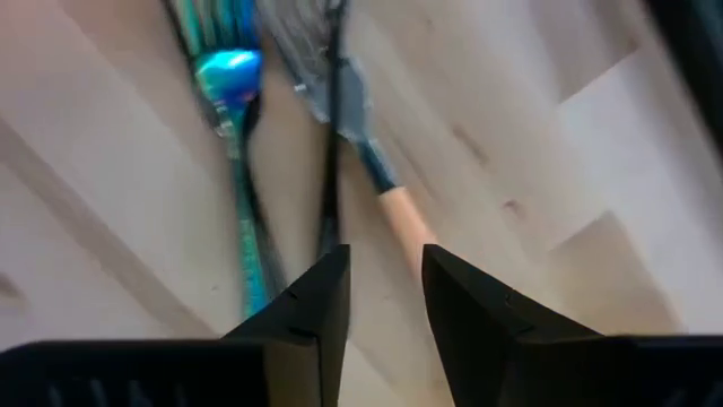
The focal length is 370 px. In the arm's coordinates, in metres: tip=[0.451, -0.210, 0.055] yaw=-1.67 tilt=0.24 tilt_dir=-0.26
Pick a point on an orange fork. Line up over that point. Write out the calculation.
Orange fork: at (389, 204)
Spot straight below the gripper: (380, 229)
Gap right in the image ~ 0.004 m
Gap up in the image ~ 0.011 m
Image right, in the arm's axes = (cos(yaw), sin(yaw)) = (cos(-1.67), sin(-1.67)) = (-0.099, -0.995)
Image up, in the arm's axes = (-sin(yaw), cos(yaw)) = (0.995, -0.099)
Move = gap right * image right + gap up * image up = 0.004 * (-0.099, -0.995) + 0.011 * (0.995, -0.099) = (0.011, -0.005) m
Goal = tip + move = (0.451, -0.210) + (0.011, -0.005) = (0.462, -0.215) m
Length of the move = sqrt(0.011**2 + (-0.005)**2) = 0.012 m
Lined up before moving (within 0.02 m)? 0.012 < 0.02, so yes
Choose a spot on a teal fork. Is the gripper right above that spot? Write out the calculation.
Teal fork: at (236, 170)
Spot straight below the gripper: (380, 229)
Gap right in the image ~ -0.059 m
Gap up in the image ~ 0.026 m
Image right, in the arm's axes = (cos(yaw), sin(yaw)) = (cos(-1.67), sin(-1.67)) = (-0.099, -0.995)
Image up, in the arm's axes = (-sin(yaw), cos(yaw)) = (0.995, -0.099)
Move = gap right * image right + gap up * image up = -0.059 * (-0.099, -0.995) + 0.026 * (0.995, -0.099) = (0.032, 0.056) m
Goal = tip + move = (0.451, -0.210) + (0.032, 0.056) = (0.483, -0.154) m
Length of the move = sqrt(0.032**2 + 0.056**2) = 0.064 m
Lined up (within 0.02 m)? 0.064 >= 0.02, so no
